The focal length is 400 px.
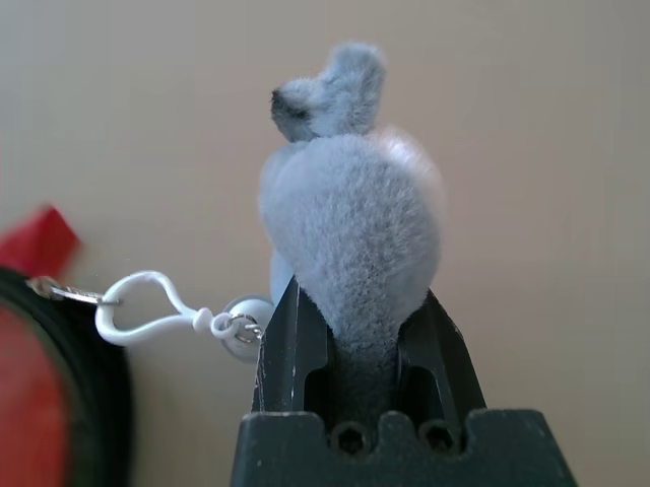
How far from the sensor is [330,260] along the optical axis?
8.8cm

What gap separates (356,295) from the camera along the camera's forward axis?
8.7 centimetres

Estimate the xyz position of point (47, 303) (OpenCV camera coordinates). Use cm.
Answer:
(-9.3, 2.1, 13.5)

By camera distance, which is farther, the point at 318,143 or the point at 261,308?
the point at 261,308

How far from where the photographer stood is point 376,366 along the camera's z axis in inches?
3.56

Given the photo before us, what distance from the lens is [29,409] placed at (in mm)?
125

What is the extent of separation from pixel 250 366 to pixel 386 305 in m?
0.077

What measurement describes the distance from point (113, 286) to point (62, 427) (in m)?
0.051

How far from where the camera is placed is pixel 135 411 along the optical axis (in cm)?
13.6

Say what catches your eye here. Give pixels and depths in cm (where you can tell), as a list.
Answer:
- small ring (249, 327)
- white cord (153, 329)
- plush (350, 224): 8.6 cm

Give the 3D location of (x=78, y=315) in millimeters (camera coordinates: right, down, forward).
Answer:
(-84, 25, 138)

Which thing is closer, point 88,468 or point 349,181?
point 349,181

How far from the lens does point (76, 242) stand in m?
0.163

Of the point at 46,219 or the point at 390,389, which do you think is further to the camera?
the point at 46,219

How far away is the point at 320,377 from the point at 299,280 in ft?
0.077

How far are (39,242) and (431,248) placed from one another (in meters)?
0.147

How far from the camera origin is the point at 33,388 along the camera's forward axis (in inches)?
5.02

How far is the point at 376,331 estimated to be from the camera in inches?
3.50
